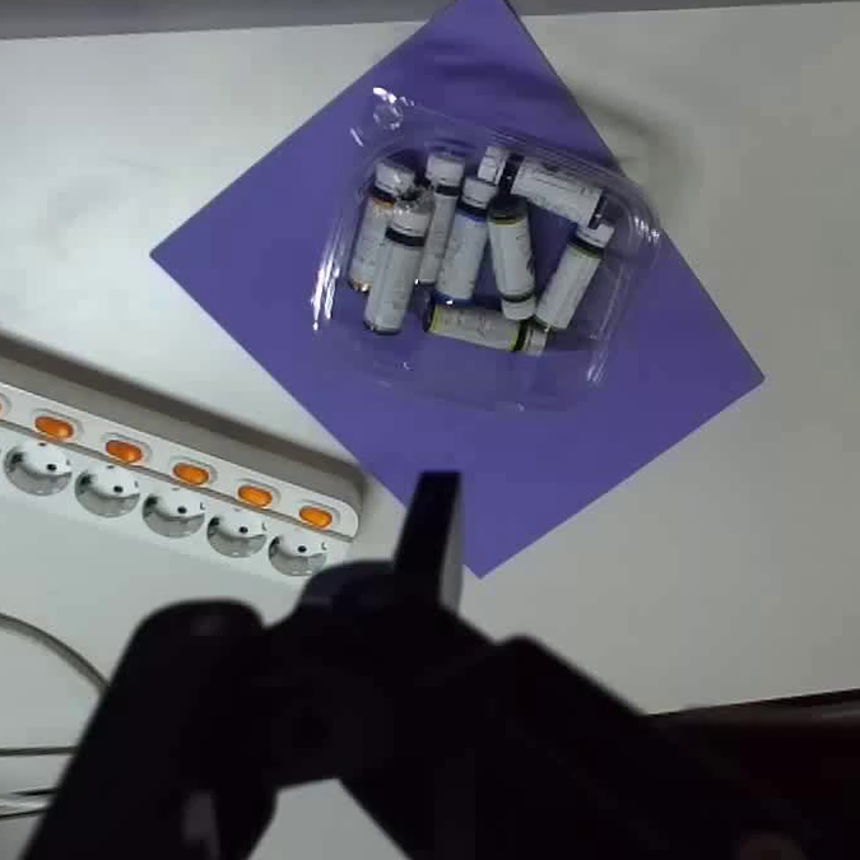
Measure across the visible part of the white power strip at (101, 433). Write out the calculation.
True size ≈ 9.2 cm
Endpoints: (72, 518), (120, 382)
Apparent size = sqrt((120 - 72)^2 + (518 - 382)^2) = 144 px
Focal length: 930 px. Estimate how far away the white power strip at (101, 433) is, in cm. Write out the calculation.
Depth = focal length * true size / apparent size = 930 * 9.2 / 144 = 59.4 cm
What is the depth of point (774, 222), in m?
0.609
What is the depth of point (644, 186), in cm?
58.3
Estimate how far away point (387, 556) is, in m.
0.690
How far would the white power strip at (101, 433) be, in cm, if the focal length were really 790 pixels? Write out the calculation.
Depth = focal length * true size / apparent size = 790 * 9.2 / 144 = 50.5 cm
